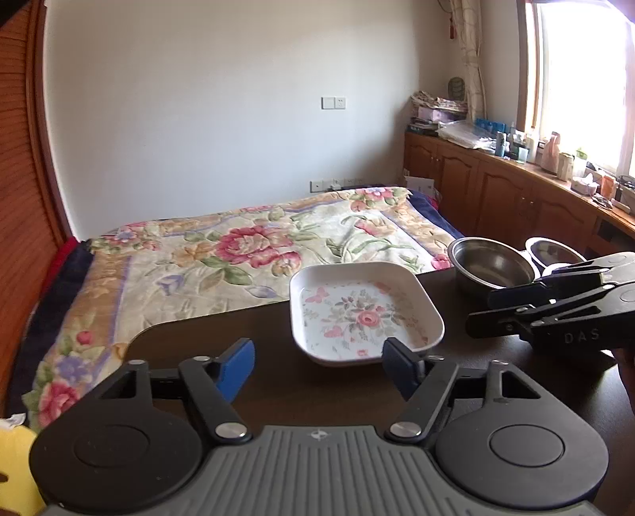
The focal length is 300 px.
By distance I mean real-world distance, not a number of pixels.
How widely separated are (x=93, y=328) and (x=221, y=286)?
1.234 feet

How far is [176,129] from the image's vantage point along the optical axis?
1507 mm

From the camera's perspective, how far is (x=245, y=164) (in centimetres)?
179.6

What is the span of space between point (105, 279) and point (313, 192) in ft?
5.225

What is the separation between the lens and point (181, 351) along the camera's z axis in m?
0.267

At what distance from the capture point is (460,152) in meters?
1.561

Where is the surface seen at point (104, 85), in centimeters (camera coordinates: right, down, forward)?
(-132.3, -116.2, 113.5)

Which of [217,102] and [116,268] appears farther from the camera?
[217,102]

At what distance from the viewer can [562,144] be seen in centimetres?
108.3

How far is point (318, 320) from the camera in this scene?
300 millimetres

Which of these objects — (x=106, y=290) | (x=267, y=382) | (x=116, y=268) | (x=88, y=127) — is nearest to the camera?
(x=267, y=382)

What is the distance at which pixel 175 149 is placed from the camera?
1567mm

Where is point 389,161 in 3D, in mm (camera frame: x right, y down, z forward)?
(507, -876, 2112)

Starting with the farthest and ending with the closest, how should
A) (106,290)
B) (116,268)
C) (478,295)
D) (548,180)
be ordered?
(548,180)
(116,268)
(106,290)
(478,295)

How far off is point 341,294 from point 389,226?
825 millimetres

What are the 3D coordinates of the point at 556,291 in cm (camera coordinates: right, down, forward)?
(17.0, 1.1, 16.6)

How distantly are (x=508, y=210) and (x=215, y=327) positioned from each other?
5.133ft

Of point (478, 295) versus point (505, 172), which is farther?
point (505, 172)

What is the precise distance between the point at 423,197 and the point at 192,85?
148.3 cm

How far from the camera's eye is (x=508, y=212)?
4.378 feet

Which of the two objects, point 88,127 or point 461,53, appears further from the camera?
point 461,53

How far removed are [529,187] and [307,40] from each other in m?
1.568

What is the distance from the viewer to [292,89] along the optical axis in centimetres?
161.4
